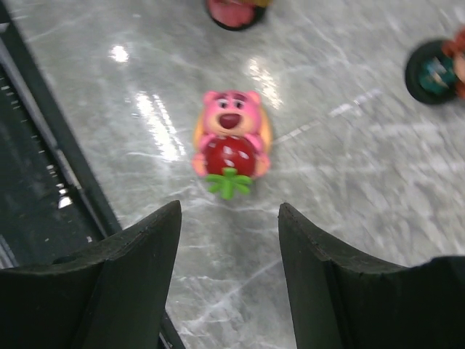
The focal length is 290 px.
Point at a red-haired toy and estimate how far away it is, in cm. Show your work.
Pixel: (434, 70)
Edges: (435, 40), (435, 104)
Size in pixels = 104 - 40 = 64 px
Actual size ≈ 4.4 cm
Distance = focal length · actual size / size in pixels = 290 · 4.4 / 64 = 19.9 cm
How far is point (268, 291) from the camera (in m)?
0.21
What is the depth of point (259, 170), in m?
0.17
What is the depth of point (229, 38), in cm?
20.1
